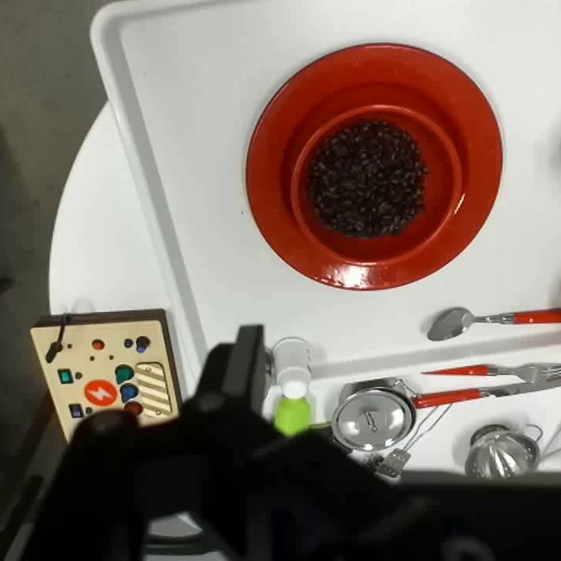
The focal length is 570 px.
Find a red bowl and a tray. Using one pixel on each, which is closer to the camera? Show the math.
Red bowl: at (446, 184), depth: about 57.8 cm
Tray: at (535, 233), depth: about 64.4 cm
Depths: 57.8 < 64.4
Answer: red bowl
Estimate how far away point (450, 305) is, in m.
0.692
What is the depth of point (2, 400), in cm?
178.5
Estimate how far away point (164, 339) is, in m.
0.685
